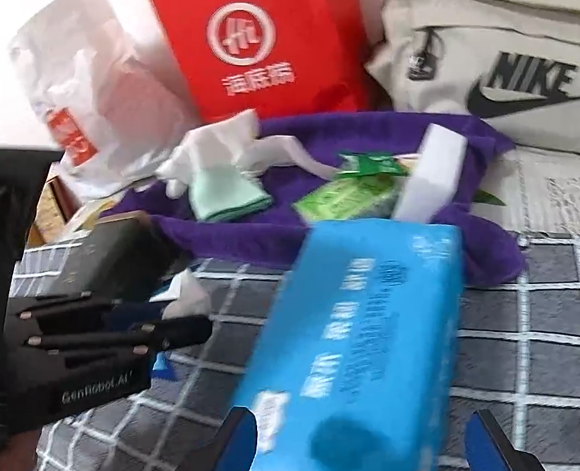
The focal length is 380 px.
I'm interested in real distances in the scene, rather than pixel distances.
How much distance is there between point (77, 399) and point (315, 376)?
10.1cm

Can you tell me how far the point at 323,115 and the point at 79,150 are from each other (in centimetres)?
35.7

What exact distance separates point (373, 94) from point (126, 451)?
476 mm

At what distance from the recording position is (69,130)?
47.3 cm

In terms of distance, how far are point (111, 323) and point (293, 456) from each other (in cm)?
14.0

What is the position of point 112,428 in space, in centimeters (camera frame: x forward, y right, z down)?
(23.0, -13.8, 13.0)

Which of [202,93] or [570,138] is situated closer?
[570,138]

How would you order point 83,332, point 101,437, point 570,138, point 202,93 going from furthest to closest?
point 202,93
point 570,138
point 101,437
point 83,332

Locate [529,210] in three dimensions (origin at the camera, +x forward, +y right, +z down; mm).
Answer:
(268, 193, -29)

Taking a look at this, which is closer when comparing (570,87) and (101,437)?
(101,437)

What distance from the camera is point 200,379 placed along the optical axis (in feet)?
0.798

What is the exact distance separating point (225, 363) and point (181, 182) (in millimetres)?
203

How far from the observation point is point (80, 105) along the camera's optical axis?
445 mm

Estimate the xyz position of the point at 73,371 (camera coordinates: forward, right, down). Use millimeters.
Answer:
(128, -90, 48)

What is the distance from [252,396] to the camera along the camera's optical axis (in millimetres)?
154

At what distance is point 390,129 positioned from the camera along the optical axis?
39.1cm

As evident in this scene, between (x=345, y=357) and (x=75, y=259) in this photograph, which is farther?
(x=75, y=259)

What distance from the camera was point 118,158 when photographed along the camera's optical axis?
1.673ft

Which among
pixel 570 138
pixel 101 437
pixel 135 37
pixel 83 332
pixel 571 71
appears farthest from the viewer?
pixel 135 37

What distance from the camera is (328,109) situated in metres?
0.450

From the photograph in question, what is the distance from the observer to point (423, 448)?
12.1 centimetres

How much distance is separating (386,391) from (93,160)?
0.534m

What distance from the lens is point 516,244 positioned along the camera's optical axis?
0.740ft
